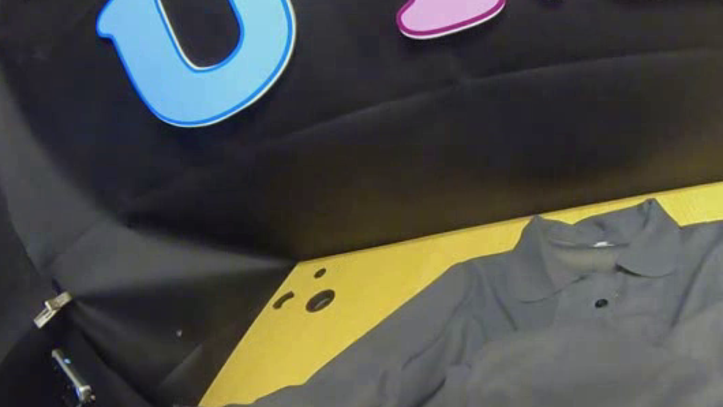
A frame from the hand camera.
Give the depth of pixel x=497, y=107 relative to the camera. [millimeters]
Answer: Approximately 477 millimeters.
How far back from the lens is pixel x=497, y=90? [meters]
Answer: Approximately 0.462 meters.
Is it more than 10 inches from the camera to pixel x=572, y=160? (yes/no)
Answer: Yes.
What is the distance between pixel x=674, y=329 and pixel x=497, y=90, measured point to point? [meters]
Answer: Approximately 0.341 meters.
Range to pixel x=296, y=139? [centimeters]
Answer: Approximately 58.2 centimeters.
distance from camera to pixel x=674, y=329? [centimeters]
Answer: Approximately 28.5 centimeters.
